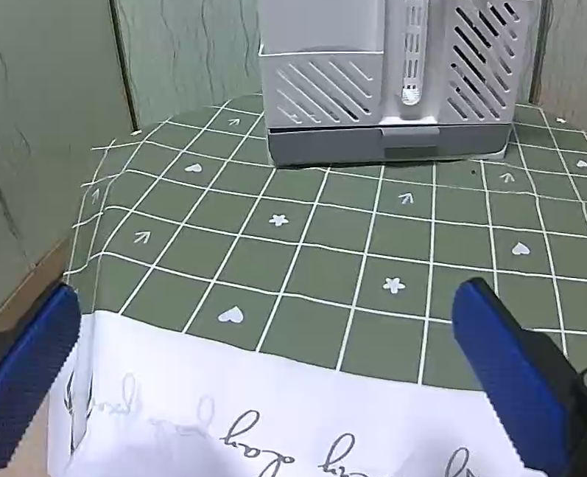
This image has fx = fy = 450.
The camera is separated from the surface at <6, 318> by 74.9 cm.
Depth-wise, of the surface at <336, 196> and the tablecloth at pixel <337, 254>, the nearer is the tablecloth at pixel <337, 254>.
The distance from the surface at <1, 79> to the tablecloth at pixel <337, 254> is 67.3 cm.
Of the surface at <1, 79> and the surface at <86, 369>, the lower depth value goes to the surface at <86, 369>.
